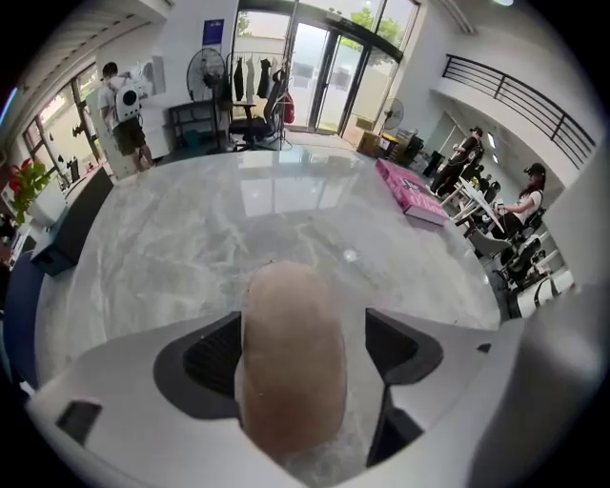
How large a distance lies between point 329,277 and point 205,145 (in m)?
2.930

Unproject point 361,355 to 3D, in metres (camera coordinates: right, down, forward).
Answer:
(0.062, 0.123, 0.130)

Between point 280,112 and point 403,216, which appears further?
point 280,112

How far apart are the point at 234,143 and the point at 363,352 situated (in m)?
2.784

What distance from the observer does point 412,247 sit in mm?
239

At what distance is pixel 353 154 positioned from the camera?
259.9cm

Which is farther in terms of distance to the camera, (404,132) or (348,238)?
(404,132)

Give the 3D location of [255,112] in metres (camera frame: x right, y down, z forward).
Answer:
(-0.792, -2.092, 1.761)

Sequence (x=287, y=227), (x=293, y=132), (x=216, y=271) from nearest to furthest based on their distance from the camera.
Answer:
(x=216, y=271)
(x=287, y=227)
(x=293, y=132)

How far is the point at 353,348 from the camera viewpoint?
134 mm

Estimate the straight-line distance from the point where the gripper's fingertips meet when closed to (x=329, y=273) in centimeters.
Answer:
7.7

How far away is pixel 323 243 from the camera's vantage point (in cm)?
20.6

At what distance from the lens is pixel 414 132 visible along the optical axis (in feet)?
8.936

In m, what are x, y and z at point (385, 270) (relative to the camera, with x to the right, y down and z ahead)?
(0.120, 0.039, 0.199)

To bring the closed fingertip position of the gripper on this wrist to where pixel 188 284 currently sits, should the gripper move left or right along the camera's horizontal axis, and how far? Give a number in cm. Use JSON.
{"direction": "left", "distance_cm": 14.4}

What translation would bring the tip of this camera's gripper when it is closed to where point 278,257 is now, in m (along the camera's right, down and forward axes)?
(-0.042, -0.036, 0.070)

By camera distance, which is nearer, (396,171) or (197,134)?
(396,171)

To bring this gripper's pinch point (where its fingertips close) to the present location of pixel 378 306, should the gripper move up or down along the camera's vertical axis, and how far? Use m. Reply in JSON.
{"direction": "down", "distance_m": 0.027}

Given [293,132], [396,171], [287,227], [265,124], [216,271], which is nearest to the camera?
[216,271]

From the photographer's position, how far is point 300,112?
8.238 feet

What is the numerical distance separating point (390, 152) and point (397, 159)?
1.263 feet

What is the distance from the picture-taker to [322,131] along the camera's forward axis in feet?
9.854

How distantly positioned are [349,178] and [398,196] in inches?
5.23

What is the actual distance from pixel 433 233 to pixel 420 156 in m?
4.887

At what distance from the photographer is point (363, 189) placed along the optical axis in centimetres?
31.8

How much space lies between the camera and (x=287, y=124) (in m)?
2.649

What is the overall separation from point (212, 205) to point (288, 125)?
11.752ft
